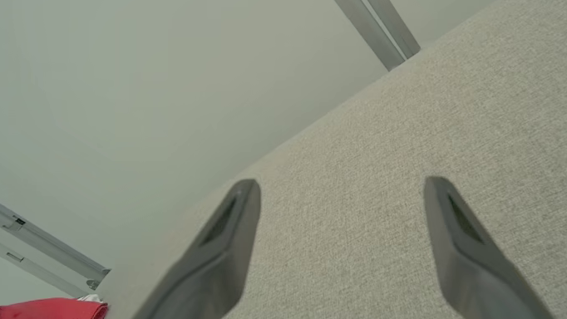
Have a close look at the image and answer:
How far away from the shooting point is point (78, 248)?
1165 mm

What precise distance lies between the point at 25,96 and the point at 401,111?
0.831 m

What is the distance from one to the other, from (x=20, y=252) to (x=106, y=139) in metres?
0.376

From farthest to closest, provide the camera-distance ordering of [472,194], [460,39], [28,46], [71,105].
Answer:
[71,105]
[28,46]
[460,39]
[472,194]

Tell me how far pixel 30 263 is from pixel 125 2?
26.75 inches

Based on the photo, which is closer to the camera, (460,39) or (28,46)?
(460,39)

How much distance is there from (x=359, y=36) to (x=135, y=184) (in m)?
0.621

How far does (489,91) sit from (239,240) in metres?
0.271

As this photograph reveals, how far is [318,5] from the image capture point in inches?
28.03

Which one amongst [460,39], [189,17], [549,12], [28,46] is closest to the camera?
[549,12]

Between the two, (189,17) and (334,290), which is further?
(189,17)

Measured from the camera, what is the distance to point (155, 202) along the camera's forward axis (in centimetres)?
103.5

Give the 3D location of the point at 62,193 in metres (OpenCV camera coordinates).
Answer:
(-0.530, 0.084, 1.048)

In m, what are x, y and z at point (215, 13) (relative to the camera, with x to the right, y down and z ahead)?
(-0.118, -0.260, 0.745)

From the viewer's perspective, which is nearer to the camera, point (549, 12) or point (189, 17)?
point (549, 12)

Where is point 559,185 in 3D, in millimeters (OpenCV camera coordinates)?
(148, 14, 205)

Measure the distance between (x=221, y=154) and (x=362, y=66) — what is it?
1.204 ft

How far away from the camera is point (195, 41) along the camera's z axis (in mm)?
780

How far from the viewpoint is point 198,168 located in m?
0.957

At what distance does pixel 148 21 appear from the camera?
2.522 feet

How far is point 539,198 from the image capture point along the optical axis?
208 mm

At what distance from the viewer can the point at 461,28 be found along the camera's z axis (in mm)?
418

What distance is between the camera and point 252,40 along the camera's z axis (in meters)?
0.766
